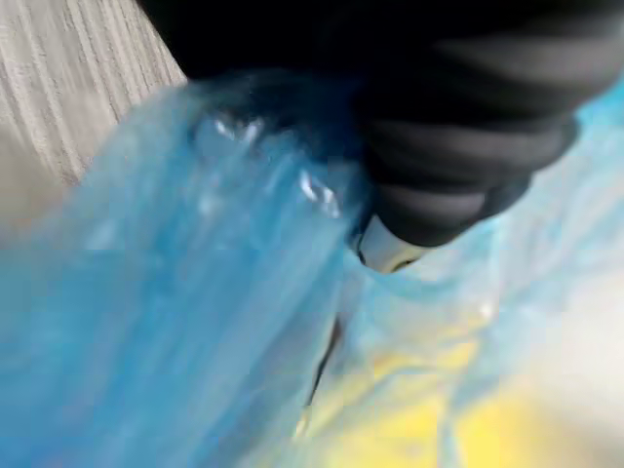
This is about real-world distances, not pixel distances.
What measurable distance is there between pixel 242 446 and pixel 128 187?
11.0 centimetres

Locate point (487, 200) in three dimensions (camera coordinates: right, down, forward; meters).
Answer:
(0.042, -0.011, 0.075)

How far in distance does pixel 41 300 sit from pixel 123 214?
0.141 feet

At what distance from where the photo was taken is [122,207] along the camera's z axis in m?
0.114

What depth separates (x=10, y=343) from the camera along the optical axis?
10.2 centimetres

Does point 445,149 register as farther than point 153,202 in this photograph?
No

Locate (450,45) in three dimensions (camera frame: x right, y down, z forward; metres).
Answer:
(0.021, -0.033, 0.049)

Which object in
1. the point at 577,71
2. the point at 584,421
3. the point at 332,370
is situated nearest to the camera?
the point at 577,71

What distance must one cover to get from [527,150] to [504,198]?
0.018 m

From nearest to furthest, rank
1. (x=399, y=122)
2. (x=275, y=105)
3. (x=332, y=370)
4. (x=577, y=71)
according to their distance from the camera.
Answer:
(x=577, y=71) < (x=399, y=122) < (x=275, y=105) < (x=332, y=370)

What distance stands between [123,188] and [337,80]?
89 millimetres

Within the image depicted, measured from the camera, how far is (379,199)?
0.084m

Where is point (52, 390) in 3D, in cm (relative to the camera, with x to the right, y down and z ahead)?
(-9.4, 5.2, 10.2)

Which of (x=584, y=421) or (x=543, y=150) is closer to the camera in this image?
(x=543, y=150)

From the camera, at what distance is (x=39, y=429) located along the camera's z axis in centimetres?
9.8

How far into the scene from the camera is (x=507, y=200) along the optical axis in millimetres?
78

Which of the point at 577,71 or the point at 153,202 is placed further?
the point at 153,202

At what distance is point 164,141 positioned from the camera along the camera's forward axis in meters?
0.107

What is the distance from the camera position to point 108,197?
115mm

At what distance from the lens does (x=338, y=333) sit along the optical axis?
134 mm

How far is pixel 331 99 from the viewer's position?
9.0 cm

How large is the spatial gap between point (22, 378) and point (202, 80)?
12.1cm
